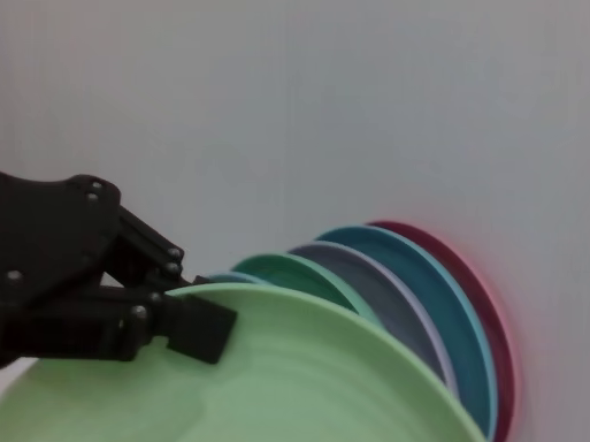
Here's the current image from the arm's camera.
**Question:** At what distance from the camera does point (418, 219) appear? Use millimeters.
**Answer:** 489 mm

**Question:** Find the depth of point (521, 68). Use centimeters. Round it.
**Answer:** 41 cm

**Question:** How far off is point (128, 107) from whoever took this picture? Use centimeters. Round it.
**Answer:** 73 cm

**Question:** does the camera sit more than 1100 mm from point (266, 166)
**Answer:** nope

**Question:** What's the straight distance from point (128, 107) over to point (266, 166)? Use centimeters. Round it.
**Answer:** 21 cm

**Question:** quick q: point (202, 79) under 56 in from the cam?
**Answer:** yep

